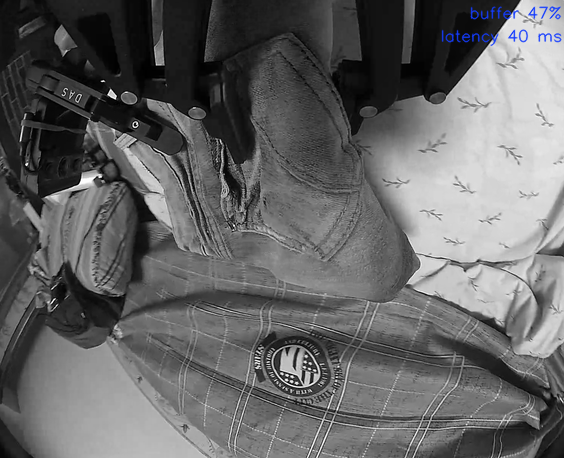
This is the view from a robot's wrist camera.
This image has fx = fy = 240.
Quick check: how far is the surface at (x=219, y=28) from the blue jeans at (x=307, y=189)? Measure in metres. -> 0.091
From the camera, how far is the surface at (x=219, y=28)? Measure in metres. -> 0.074
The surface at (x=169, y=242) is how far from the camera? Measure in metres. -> 0.561
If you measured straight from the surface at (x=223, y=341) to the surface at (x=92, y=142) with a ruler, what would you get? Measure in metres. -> 0.690
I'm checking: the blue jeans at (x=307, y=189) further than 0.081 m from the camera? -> yes
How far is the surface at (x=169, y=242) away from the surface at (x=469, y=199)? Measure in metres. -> 0.617
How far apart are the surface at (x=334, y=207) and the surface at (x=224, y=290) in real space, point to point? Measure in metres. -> 0.386
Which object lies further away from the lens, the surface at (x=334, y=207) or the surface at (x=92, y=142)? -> surface at (x=92, y=142)
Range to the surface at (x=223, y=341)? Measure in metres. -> 0.415
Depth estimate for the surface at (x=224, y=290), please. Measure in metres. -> 0.447
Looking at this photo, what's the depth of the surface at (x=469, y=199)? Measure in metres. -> 0.164
